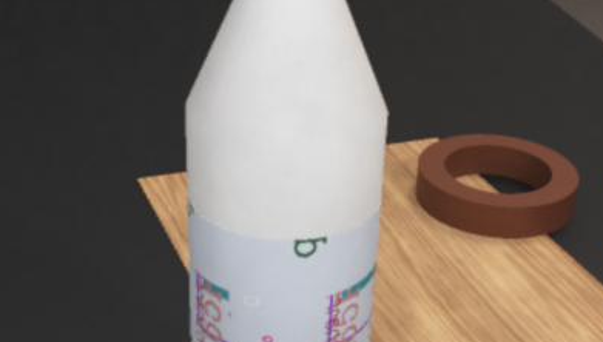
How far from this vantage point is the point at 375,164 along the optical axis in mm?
391

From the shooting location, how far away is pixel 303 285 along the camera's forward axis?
1.288ft

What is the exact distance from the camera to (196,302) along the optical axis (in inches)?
16.53

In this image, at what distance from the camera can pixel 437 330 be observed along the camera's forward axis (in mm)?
591

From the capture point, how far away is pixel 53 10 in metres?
1.062

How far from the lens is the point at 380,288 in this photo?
24.74 inches

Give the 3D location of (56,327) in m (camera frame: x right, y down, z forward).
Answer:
(-0.134, 0.086, 0.588)

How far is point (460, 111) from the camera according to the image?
0.877 m

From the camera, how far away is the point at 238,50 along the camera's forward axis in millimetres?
371

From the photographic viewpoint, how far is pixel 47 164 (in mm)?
764
